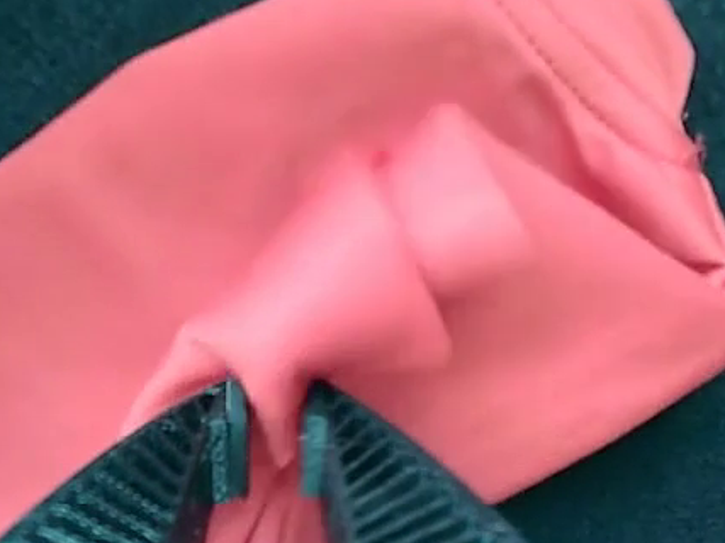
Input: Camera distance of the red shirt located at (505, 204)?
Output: Close to 137 mm.
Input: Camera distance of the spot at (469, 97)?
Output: Close to 148 mm.
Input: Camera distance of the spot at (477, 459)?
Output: Close to 151 mm.
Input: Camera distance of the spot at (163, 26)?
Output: Close to 170 mm.
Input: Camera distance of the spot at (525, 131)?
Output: Close to 147 mm.
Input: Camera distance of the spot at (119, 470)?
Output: Close to 105 mm.
